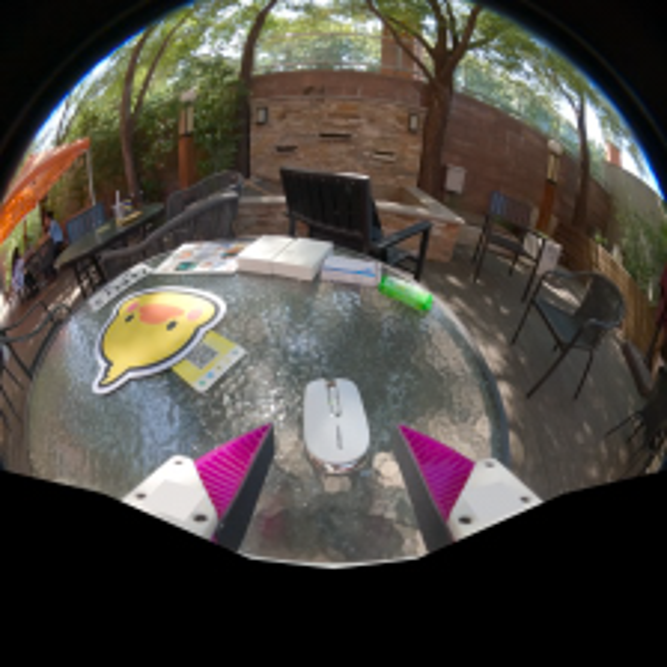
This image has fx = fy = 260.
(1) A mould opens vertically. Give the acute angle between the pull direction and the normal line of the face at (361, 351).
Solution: 0°
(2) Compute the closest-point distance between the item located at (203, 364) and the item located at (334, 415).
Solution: 97 millimeters
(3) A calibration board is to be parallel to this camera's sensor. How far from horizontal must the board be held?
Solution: 49°
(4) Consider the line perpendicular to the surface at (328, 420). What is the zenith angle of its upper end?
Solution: 6°
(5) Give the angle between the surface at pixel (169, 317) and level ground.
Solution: 0°
